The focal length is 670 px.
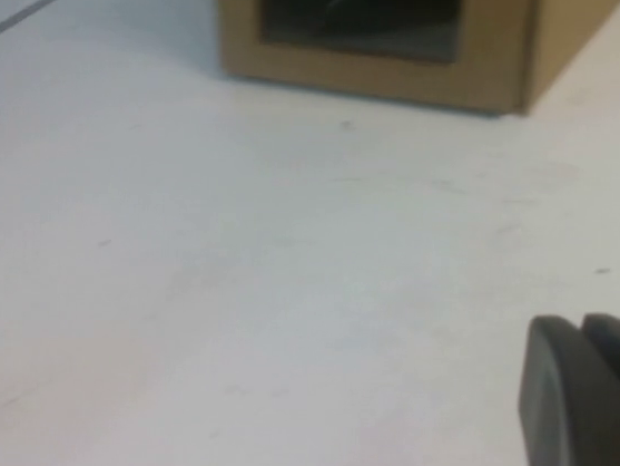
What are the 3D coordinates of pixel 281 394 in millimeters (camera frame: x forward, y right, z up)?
(314, -14, -75)

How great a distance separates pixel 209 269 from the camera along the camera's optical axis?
1.311 feet

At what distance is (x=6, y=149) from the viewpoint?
56.5 centimetres

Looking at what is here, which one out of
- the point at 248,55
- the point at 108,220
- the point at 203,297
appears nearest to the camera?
the point at 203,297

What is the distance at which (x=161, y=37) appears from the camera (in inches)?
29.13

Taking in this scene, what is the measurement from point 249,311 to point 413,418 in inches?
4.42

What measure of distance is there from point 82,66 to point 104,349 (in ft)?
1.418

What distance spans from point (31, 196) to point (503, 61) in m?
0.345

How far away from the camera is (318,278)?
1.241ft

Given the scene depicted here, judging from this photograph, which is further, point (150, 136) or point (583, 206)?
point (150, 136)

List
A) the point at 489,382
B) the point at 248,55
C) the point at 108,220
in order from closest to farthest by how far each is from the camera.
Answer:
the point at 489,382, the point at 108,220, the point at 248,55

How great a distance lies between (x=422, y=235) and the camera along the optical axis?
0.395 m

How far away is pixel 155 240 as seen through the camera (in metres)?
0.431

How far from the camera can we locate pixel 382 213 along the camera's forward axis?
42.0 cm

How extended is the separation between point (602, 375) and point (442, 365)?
0.229 meters

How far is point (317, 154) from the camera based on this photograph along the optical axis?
490 mm

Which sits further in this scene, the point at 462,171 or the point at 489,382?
the point at 462,171

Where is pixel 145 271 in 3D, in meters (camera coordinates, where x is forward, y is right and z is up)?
(0.406, -0.099, -0.023)

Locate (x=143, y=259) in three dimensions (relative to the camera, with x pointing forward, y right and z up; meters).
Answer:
(0.416, -0.103, -0.016)

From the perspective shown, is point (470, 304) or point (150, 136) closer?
point (470, 304)

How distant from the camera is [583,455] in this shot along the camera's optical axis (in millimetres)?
72

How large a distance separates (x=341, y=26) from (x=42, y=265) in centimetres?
28.4

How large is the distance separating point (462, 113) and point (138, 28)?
0.432m
